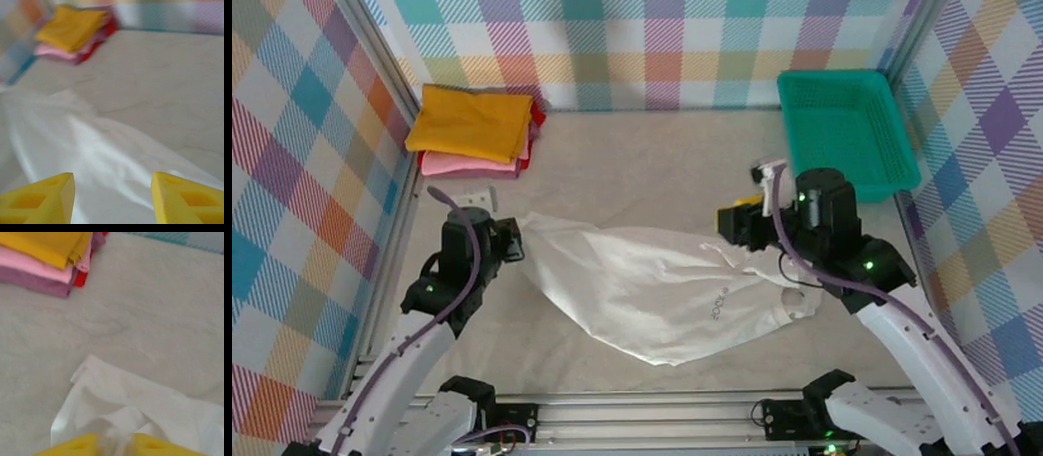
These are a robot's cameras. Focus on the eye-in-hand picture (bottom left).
* **finger-to-white cloth at x=123, y=408 gap:** 19.9 cm
